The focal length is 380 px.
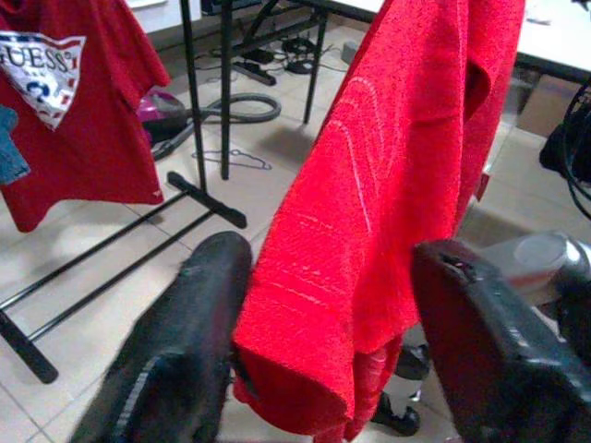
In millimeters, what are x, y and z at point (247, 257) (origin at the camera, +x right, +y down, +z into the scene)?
(-11, 8, 80)

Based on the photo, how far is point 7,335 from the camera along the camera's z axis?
0.88 metres

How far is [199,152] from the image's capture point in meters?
1.16

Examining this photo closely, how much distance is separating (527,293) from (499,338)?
40.3 cm

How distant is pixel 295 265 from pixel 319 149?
0.121 ft

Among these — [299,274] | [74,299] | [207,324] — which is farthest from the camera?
[74,299]

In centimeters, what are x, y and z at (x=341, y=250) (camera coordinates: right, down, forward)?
(1.1, 0.8, 9.6)

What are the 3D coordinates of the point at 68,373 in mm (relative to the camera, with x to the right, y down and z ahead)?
(-535, 356, 864)

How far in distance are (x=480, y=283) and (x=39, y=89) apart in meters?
0.86

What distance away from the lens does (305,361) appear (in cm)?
7.9

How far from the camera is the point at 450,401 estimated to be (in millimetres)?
79

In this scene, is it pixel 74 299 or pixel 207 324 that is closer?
pixel 207 324

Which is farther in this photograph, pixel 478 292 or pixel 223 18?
pixel 223 18

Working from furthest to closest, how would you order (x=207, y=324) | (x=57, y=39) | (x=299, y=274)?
1. (x=57, y=39)
2. (x=299, y=274)
3. (x=207, y=324)

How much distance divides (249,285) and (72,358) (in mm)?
1013

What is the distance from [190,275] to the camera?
0.07 meters

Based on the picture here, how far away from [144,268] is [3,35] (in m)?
0.63

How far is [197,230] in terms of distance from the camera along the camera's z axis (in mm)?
1196

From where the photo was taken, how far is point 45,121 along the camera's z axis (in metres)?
0.73

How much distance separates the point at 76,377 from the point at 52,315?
189 mm

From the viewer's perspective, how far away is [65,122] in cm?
74.8

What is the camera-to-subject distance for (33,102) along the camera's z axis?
2.316ft
